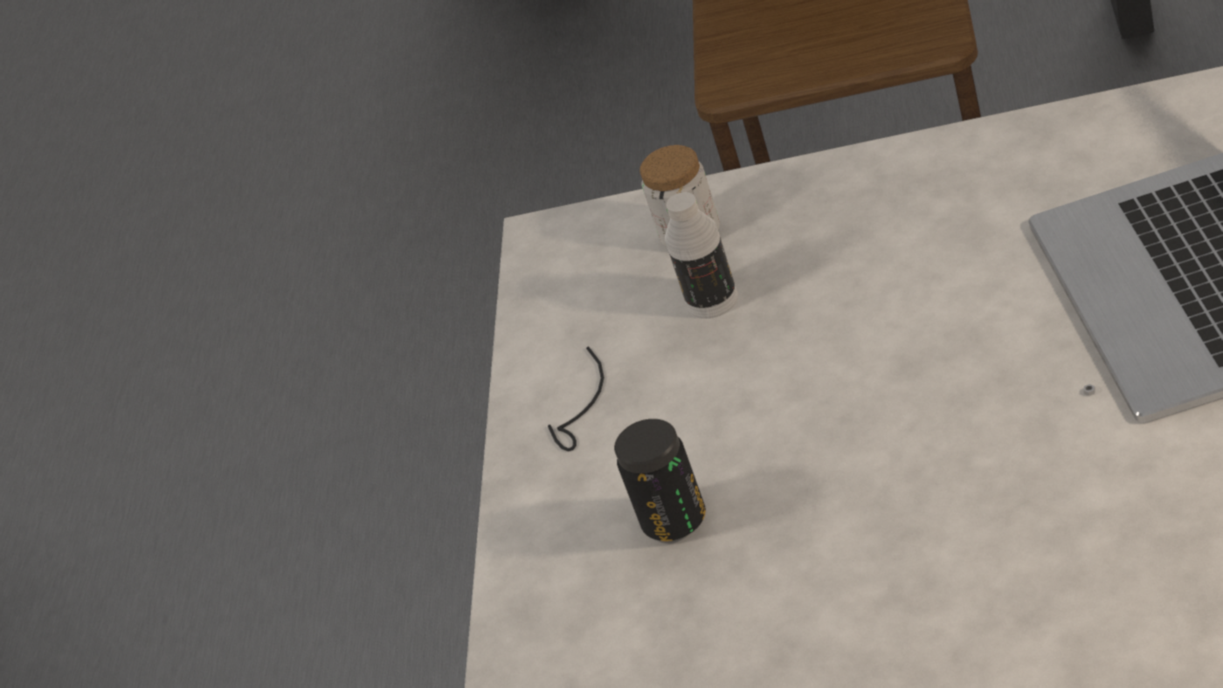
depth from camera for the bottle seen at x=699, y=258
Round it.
7 ft

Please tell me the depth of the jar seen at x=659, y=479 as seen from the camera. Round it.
6 ft

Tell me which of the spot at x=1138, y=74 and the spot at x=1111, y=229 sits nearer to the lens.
the spot at x=1111, y=229

